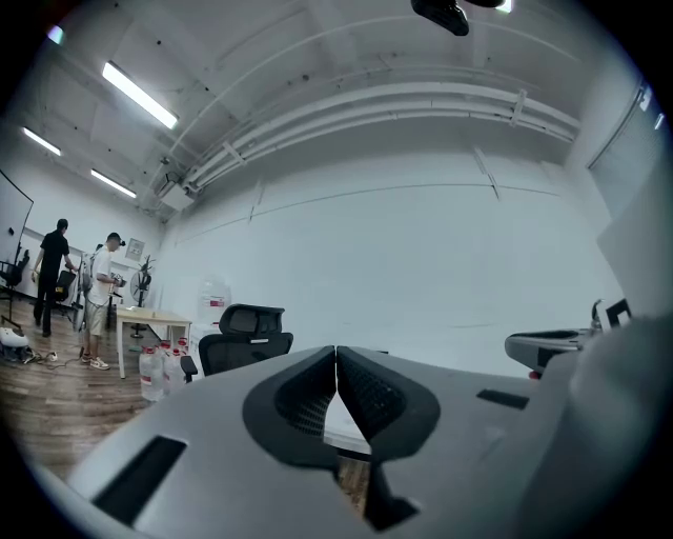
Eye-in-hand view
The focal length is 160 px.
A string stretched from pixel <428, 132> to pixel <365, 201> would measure 4.0 feet.
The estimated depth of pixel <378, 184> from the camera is 4.3 feet.
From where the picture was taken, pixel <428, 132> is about 4.2 feet away.
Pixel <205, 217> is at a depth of 8.1 feet.
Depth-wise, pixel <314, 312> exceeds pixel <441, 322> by 1.1 feet.
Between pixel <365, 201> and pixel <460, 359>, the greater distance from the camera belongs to pixel <365, 201>.
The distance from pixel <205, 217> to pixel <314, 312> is 9.7 feet.
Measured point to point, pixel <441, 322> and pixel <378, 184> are 4.0 feet apart.
